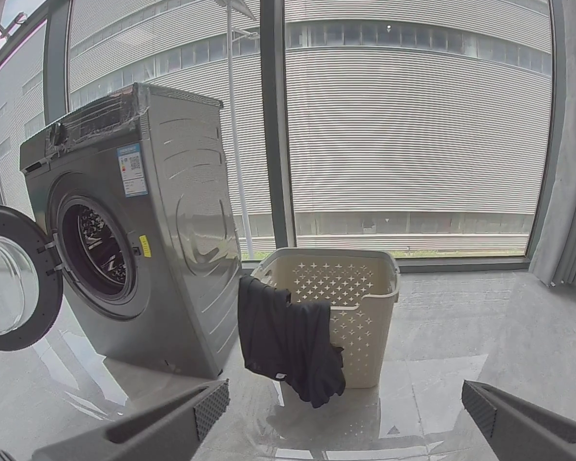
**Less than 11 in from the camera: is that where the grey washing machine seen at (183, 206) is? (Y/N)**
N

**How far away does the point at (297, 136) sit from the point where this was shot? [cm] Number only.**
119.2

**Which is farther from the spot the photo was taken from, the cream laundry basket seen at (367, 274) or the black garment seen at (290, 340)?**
cream laundry basket

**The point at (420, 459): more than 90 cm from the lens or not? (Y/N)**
N

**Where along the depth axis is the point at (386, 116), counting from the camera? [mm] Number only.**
1074

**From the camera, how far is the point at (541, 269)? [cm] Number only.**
89.0

